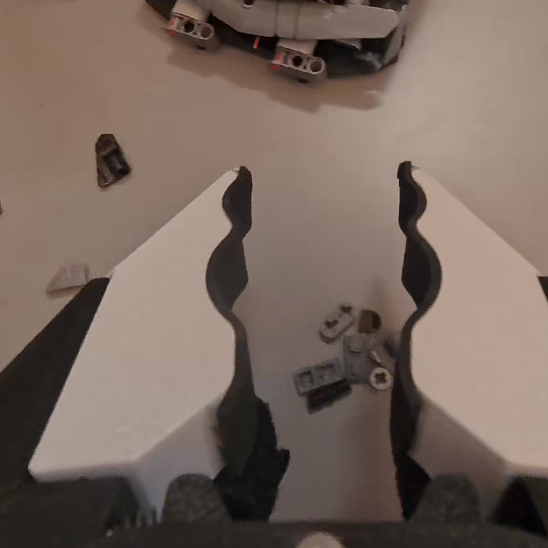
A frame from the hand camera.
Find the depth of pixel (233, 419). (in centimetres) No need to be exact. The camera is 8cm from pixel (233, 419).
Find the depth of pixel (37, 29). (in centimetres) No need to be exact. The camera is 23cm from pixel (37, 29).
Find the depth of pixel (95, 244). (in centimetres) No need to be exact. The camera is 21cm from pixel (95, 244).
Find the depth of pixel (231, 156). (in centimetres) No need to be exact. The camera is 21cm from pixel (231, 156).
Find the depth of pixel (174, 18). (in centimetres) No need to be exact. The camera is 21cm from pixel (174, 18).
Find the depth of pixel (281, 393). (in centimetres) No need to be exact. The camera is 19cm from pixel (281, 393).
